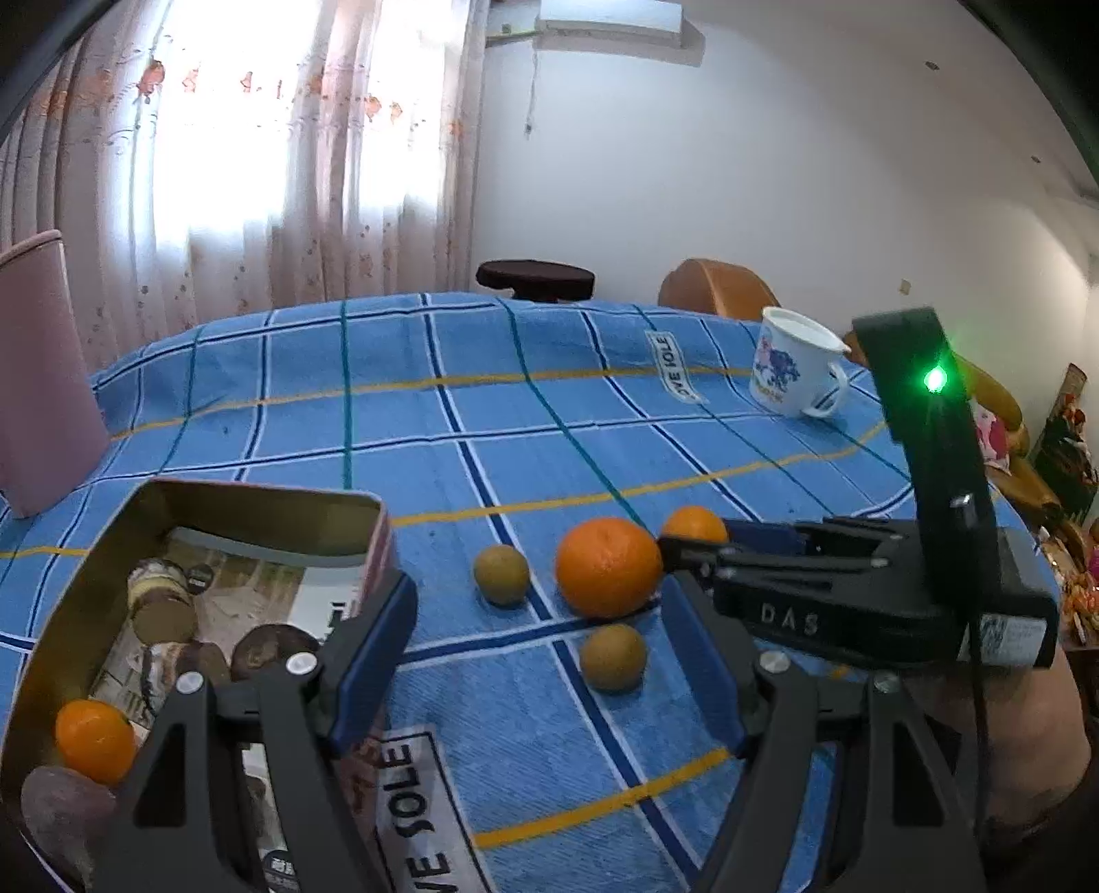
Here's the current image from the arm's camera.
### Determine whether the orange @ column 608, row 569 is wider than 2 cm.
Yes.

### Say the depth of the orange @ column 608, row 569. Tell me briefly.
Roughly 16.7 cm from the viewpoint.

